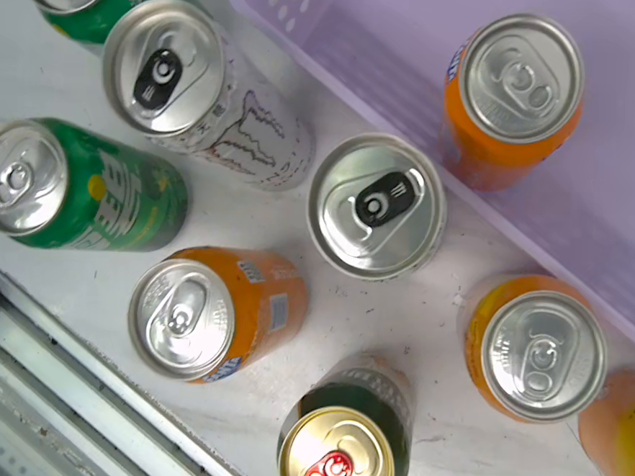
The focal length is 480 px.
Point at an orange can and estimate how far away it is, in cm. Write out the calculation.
Location: (219, 304)
Edge pixels: (181, 250), (250, 363)
Apparent size = sqrt((250 - 181)**2 + (363 - 250)**2) = 132 px
Real size ~ 6.2 cm
Distance from the camera = focal length * real size / apparent size = 480 * 6.2 / 132 = 22.5 cm
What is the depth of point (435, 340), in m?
0.332
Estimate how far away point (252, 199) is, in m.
0.346
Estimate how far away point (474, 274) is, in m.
0.329
